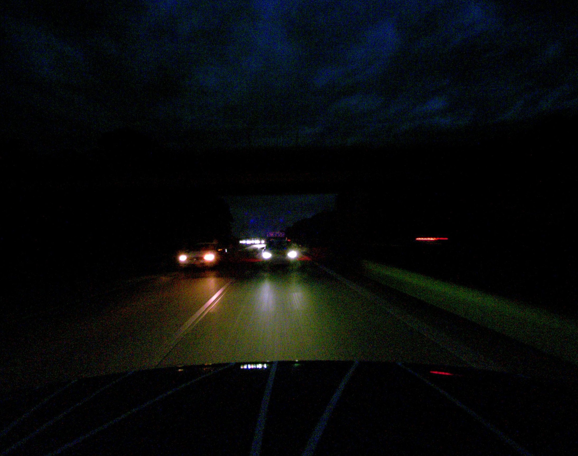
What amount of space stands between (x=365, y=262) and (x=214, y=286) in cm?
574

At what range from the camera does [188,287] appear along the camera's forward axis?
826 cm

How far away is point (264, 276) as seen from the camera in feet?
34.2

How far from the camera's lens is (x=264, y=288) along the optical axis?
318 inches

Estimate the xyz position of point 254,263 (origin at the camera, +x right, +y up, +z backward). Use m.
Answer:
(-2.34, -2.37, -16.03)

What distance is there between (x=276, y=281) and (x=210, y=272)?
4.85 meters

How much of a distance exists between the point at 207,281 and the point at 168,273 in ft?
13.6

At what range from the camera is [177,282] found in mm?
9414

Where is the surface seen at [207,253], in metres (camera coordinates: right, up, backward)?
(-4.55, -1.41, -13.14)

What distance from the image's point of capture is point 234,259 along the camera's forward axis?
19419 millimetres

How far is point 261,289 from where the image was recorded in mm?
7787

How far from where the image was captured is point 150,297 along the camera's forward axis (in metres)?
6.89

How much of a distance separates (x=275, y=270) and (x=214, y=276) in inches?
114

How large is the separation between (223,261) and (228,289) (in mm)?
7348

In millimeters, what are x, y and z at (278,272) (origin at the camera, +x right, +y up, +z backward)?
(-477, -2071, -11119)

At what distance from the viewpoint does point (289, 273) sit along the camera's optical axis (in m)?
11.0

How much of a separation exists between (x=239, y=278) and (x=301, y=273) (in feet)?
9.11

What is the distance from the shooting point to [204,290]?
25.5ft
